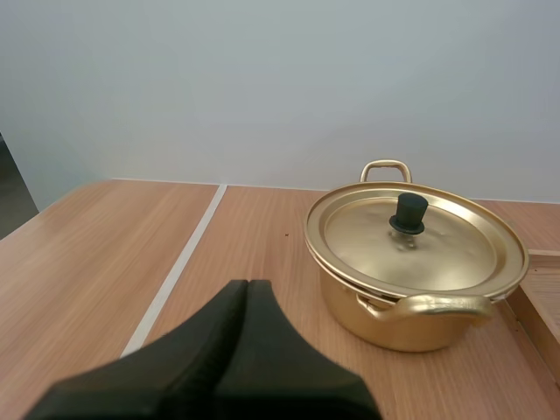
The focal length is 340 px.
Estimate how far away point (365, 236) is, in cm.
27.1
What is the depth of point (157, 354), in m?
0.07
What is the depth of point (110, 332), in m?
0.28
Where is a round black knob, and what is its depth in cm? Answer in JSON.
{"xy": [413, 205], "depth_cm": 26.1}
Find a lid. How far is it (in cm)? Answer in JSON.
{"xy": [436, 242], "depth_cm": 26.2}
